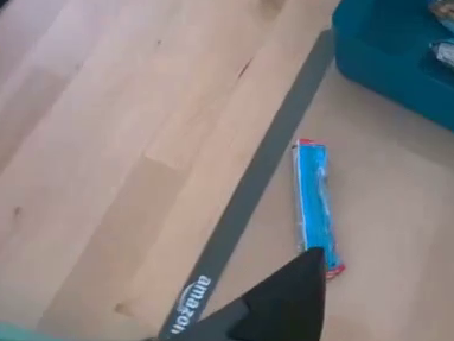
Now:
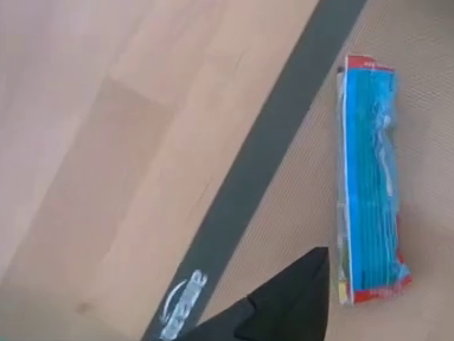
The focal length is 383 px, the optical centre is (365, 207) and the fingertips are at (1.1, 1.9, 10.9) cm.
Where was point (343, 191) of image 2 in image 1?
[300, 215]
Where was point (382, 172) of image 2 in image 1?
[322, 203]
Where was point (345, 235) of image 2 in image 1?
[302, 241]
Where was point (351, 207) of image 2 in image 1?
[306, 224]
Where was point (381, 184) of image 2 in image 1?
[322, 210]
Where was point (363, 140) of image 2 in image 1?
[310, 184]
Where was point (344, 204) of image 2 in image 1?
[301, 223]
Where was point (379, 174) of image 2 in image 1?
[321, 203]
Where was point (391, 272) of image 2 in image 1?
[332, 262]
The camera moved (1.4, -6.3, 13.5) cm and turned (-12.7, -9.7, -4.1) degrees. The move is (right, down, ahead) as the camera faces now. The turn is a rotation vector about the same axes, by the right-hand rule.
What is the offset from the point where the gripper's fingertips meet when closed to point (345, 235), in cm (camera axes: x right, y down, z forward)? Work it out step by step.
Match in image 1: (302, 241)
Lens distortion: small
Without the rotation = (302, 241) rotated by (12.7, 9.7, 4.1) degrees = (368, 153)
Shift in y = 153 - 235 = -82 px
Pixels from centre = 153 - 207 = -54 px
Depth = (focal length × move down - pixels from centre × move ahead) / shift = (383 × (-6.3) - (-54) × 13.5) / (-82) = (-2412.9 - (-729)) / (-82) = -1683.9 / (-82) = 20.5 cm
Right of the camera = (x - centre x) × depth / focal length = (345 - 365) × 20.5 / 383 = -1.1 cm
Down from the camera = (y - centre y) × depth / focal length = (235 - 207) × 20.5 / 383 = 1.5 cm
From the fingertips = (right, down, depth) - fingertips = (-1.1, 1.5, 20.5) - (1.1, 1.9, 10.9) = (-2.2, -0.4, 9.6) cm
Is that point where the fingertips would close? no
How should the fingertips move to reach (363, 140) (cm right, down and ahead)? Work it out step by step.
Match in image 1: (310, 184)
Lens distortion: small
Without the rotation = (310, 184) rotated by (12.7, 9.7, 4.1) degrees = (380, 95)
Shift in y = 95 - 140 = -45 px
Pixels from centre = 95 - 207 = -112 px
Depth = (focal length × move down - pixels from centre × move ahead) / shift = (383 × (-6.3) - (-112) × 13.5) / (-45) = (-2412.9 - (-1512)) / (-45) = -900.9 / (-45) = 20.0 cm
Right of the camera = (x - centre x) × depth / focal length = (363 - 365) × 20.0 / 383 = -0.1 cm
Down from the camera = (y - centre y) × depth / focal length = (140 - 207) × 20.0 / 383 = -3.5 cm
From the fingertips = (right, down, depth) - fingertips = (-0.1, -3.5, 20.0) - (1.1, 1.9, 10.9) = (-1.2, -5.4, 9.1) cm
Is that point where the fingertips would close? no
